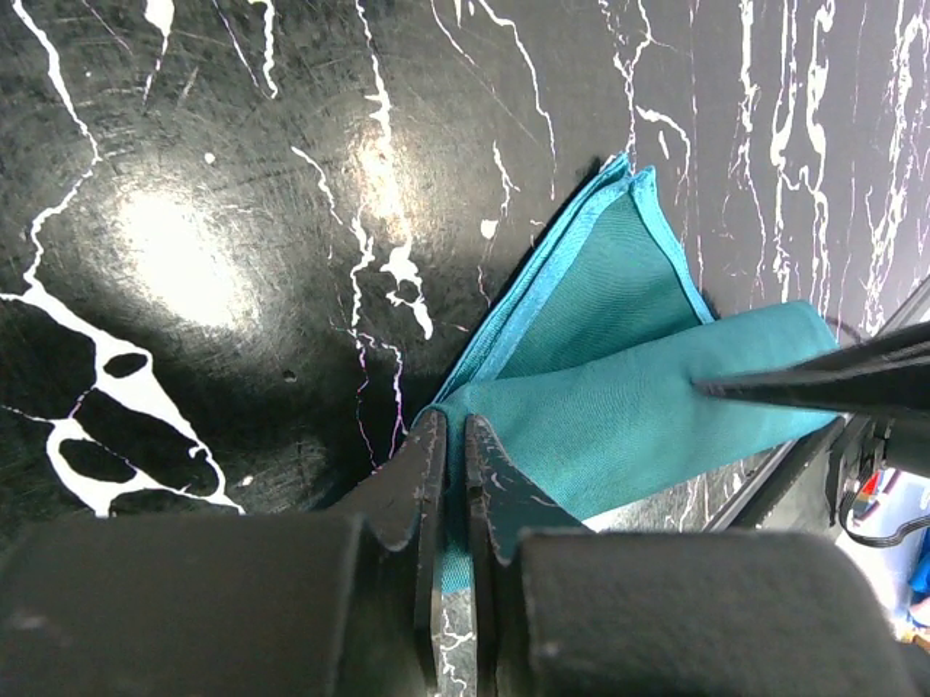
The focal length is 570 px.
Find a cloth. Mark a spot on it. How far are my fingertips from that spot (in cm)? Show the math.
Where the fingertips would meet: pixel (459, 427), depth: about 14.9 cm
Cloth: pixel (579, 366), depth: about 18.4 cm
Ahead = object depth - fingertip depth = 18.4 - 14.9 = 3.5 cm
Right of the fingertips: about 3.8 cm
Down from the fingertips: about -1.5 cm
Straight-line distance = sqrt(ahead^2 + right^2 + down^2) = sqrt(3.5^2 + 3.8^2 + (-1.5)^2) = 5.4 cm
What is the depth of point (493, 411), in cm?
15.8
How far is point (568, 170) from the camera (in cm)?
17.8
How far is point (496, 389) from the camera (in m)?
0.163
